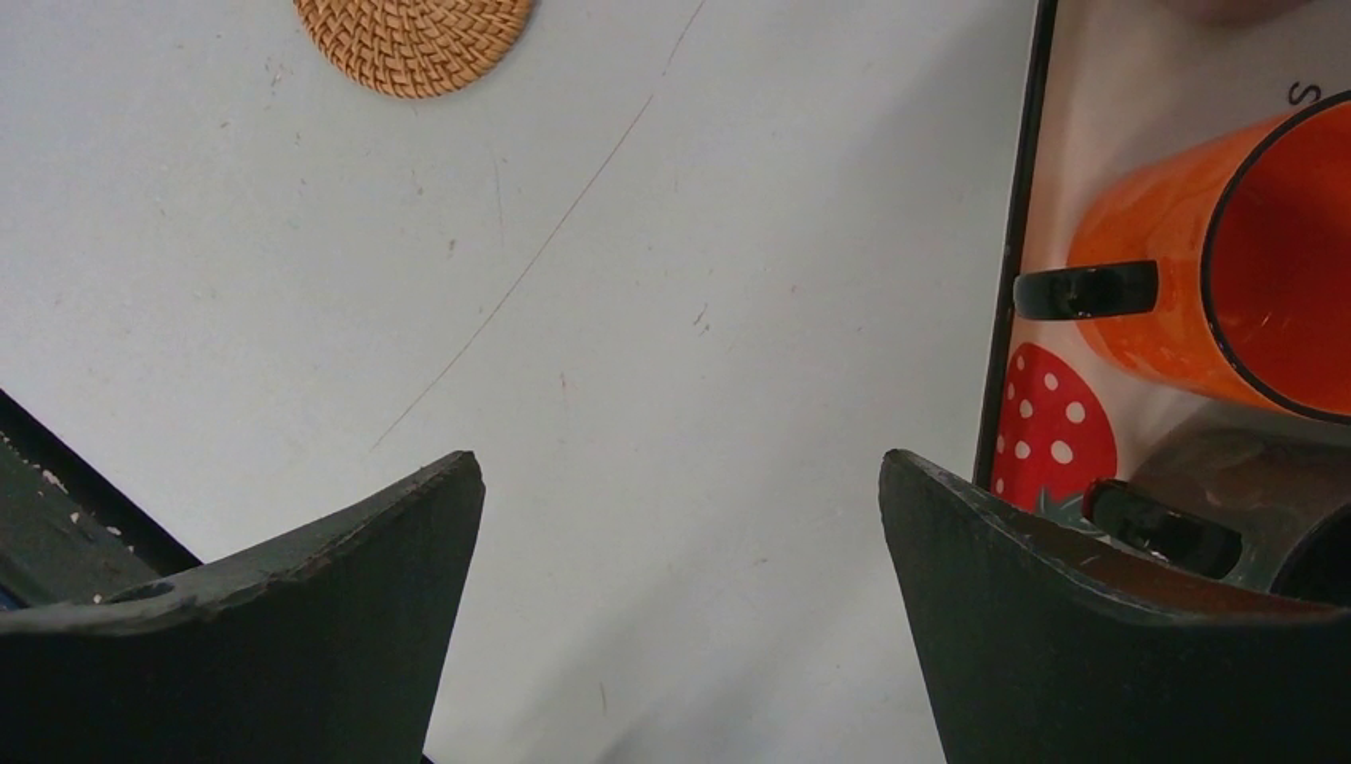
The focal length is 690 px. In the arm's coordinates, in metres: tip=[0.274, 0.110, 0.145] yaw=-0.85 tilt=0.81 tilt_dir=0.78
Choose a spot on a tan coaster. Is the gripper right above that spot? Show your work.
Tan coaster: pixel (415, 48)
Spot straight below the gripper: (700, 402)
Offset right in the image: about -0.113 m
Offset up in the image: about 0.142 m
Image right, in the arm's axes = (cos(yaw), sin(yaw)) = (cos(-0.85), sin(-0.85)) = (0.660, -0.751)
Image up, in the arm's axes = (-sin(yaw), cos(yaw)) = (0.751, 0.660)
Move = offset right * image right + offset up * image up = -0.113 * (0.660, -0.751) + 0.142 * (0.751, 0.660) = (0.032, 0.179) m
Goal = tip + move = (0.274, 0.110) + (0.032, 0.179) = (0.306, 0.289) m
Distance to move = sqrt(0.032^2 + 0.179^2) = 0.182 m
Lined up (within 0.02 m)? 0.182 >= 0.02, so no
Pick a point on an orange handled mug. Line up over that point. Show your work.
Orange handled mug: pixel (1203, 285)
Spot straight below the gripper: (700, 402)
Offset right in the image: about 0.135 m
Offset up in the image: about 0.041 m
Image right, in the arm's axes = (cos(yaw), sin(yaw)) = (cos(-0.85), sin(-0.85)) = (0.660, -0.751)
Image up, in the arm's axes = (-sin(yaw), cos(yaw)) = (0.751, 0.660)
Move = offset right * image right + offset up * image up = 0.135 * (0.660, -0.751) + 0.041 * (0.751, 0.660) = (0.120, -0.074) m
Goal = tip + move = (0.274, 0.110) + (0.120, -0.074) = (0.394, 0.036) m
Distance to move = sqrt(0.120^2 + (-0.074)^2) = 0.141 m
Lined up already (within 0.02 m)? 0.141 >= 0.02, so no
